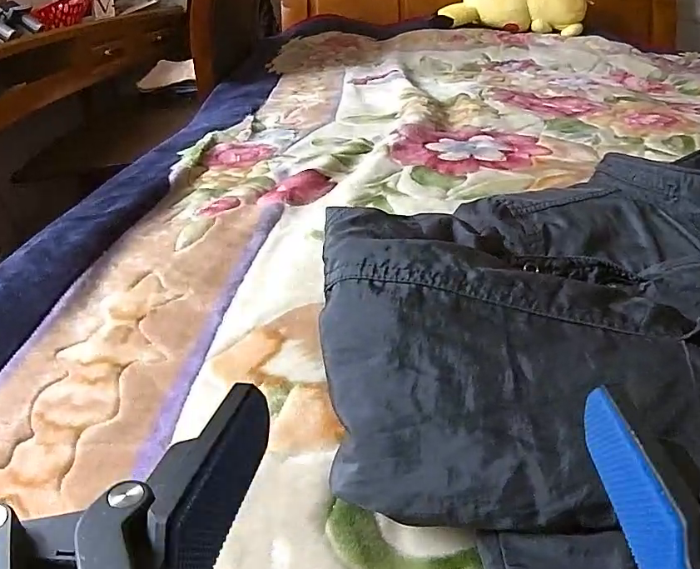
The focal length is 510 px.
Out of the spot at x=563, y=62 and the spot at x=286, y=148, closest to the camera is the spot at x=286, y=148.
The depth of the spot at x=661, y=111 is 77.4 cm.
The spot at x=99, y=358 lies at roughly 32.3 cm from the camera.
